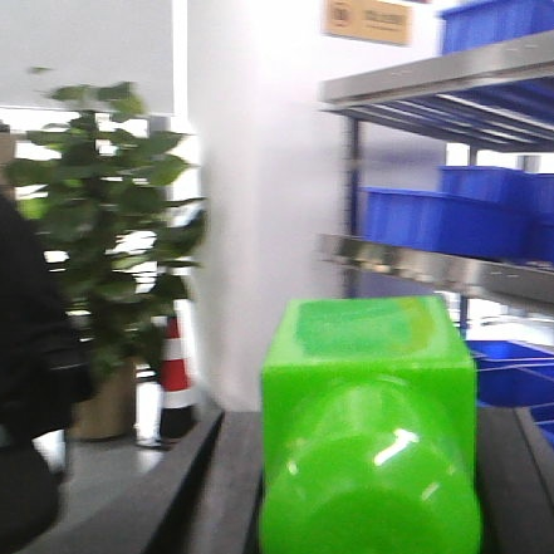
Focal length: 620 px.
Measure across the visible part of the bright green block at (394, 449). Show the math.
True size: about 3.0 cm
Opposite edges: (264, 449), (475, 449)
Apparent size = 475 - 264 = 211 px
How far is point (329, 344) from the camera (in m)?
0.095
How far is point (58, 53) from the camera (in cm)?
350.1
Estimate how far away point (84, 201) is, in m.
2.759
